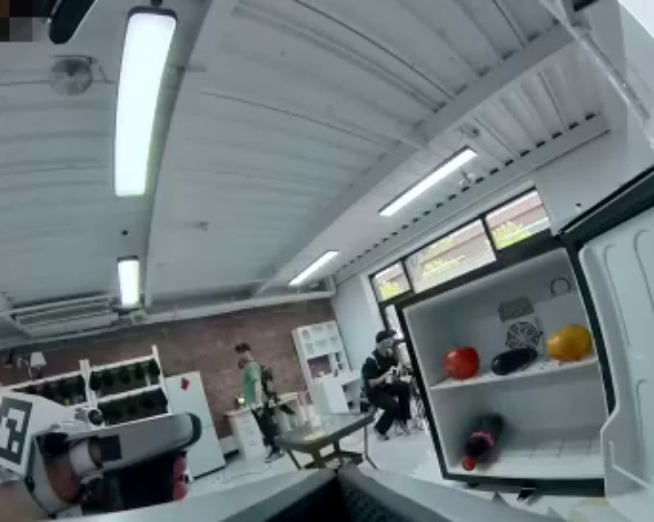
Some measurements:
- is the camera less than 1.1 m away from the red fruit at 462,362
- yes
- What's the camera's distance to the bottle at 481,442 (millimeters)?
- 525 mm
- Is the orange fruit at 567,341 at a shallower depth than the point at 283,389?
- yes
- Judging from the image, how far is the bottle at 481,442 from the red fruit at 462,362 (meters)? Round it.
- 0.21 m
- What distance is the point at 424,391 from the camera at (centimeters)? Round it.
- 60 cm
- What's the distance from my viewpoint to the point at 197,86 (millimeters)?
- 1431 mm
